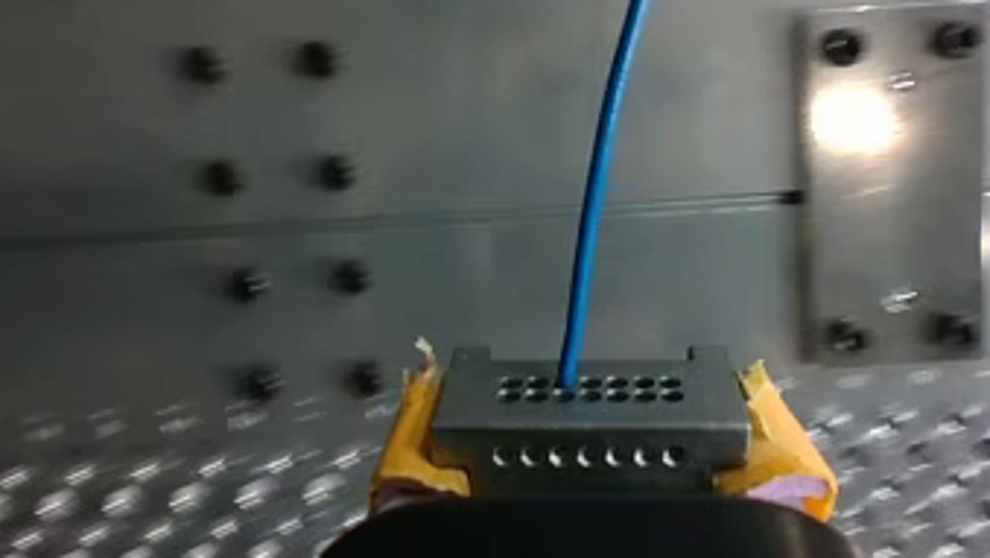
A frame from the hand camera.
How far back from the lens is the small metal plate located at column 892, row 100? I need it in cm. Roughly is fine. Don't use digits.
twenty-four centimetres

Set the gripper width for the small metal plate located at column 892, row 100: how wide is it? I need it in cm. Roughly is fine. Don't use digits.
five centimetres

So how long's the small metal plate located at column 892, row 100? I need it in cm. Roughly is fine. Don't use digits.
ten centimetres

